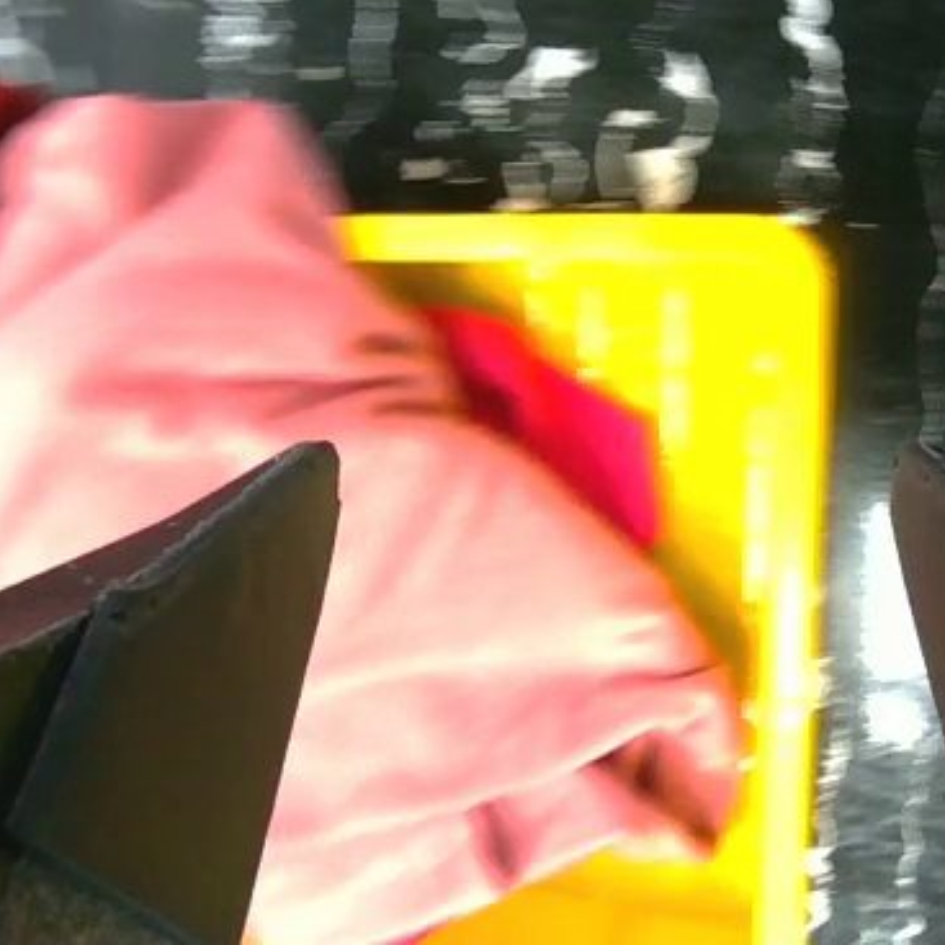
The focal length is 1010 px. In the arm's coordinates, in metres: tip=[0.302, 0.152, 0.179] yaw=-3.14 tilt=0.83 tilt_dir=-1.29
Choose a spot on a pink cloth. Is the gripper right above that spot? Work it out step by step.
Pink cloth: pixel (153, 320)
Spot straight below the gripper: (772, 359)
Offset right in the picture ≈ -0.138 m
Offset up in the picture ≈ 0.016 m
Picture right, in the arm's axes = (cos(yaw), sin(yaw)) = (cos(-3.14), sin(-3.14)) = (-1.000, -0.002)
Picture up, in the arm's axes = (-sin(yaw), cos(yaw)) = (0.002, -1.000)
Move = offset right × picture right + offset up × picture up = -0.138 × (-1.000, -0.002) + 0.016 × (0.002, -1.000) = (0.138, -0.016) m
Target = tip + move = (0.302, 0.152) + (0.138, -0.016) = (0.440, 0.136) m
Length of the move = √(0.138² + (-0.016)²) = 0.139 m
Lined up (within 0.02 m)? 0.139 ≥ 0.02, so no
